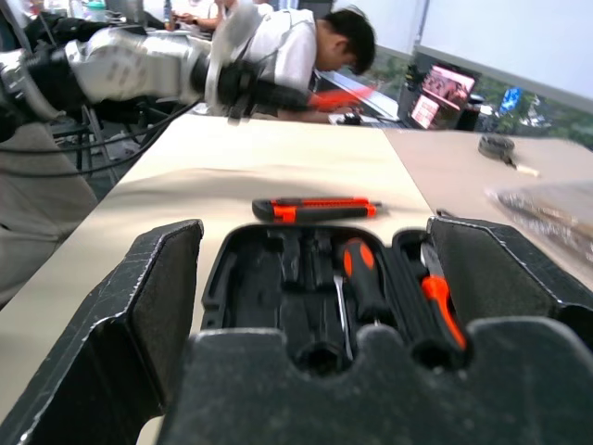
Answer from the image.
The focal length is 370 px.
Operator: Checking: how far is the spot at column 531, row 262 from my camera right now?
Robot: I'd say 6.4 cm.
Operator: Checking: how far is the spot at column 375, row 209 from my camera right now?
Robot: I'd estimate 43.9 cm.
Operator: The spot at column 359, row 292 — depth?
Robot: It's 27.6 cm away.
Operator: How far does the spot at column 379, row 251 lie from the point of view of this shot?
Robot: 32.4 cm from the camera.
